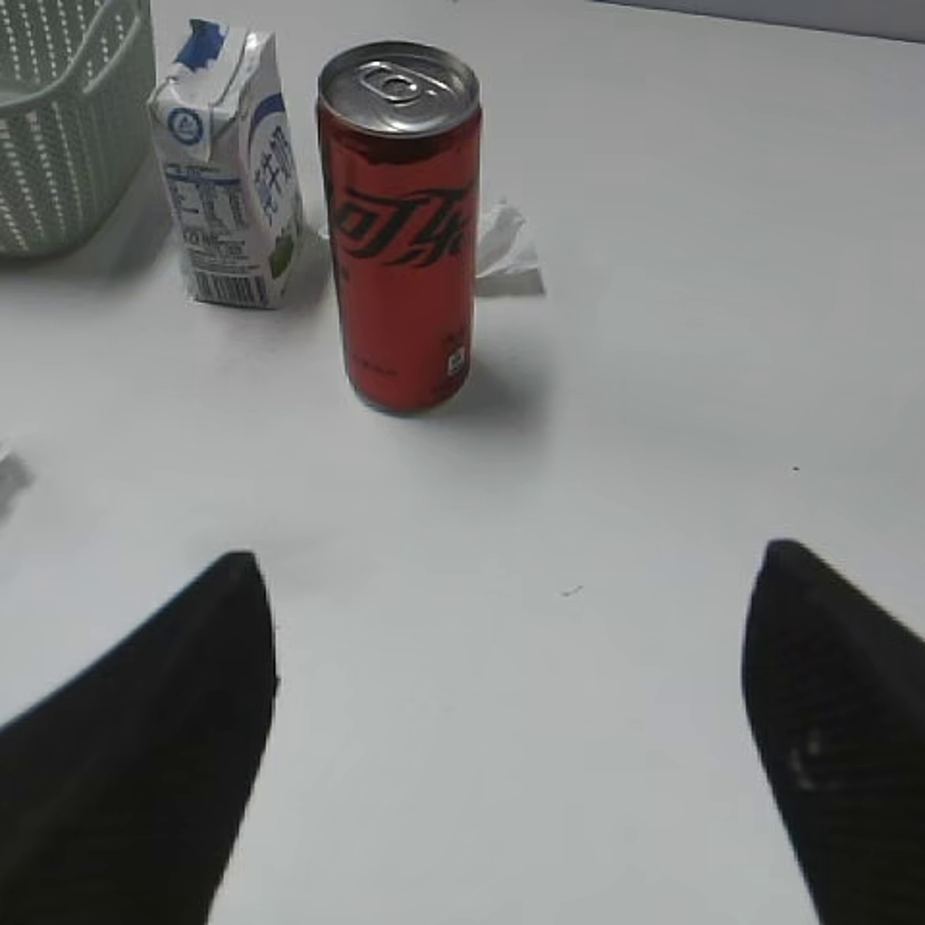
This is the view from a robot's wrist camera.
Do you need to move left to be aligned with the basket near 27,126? yes
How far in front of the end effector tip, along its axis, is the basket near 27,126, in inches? 11.6
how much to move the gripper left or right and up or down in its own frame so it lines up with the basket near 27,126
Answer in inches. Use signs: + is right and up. -7.3, 1.0
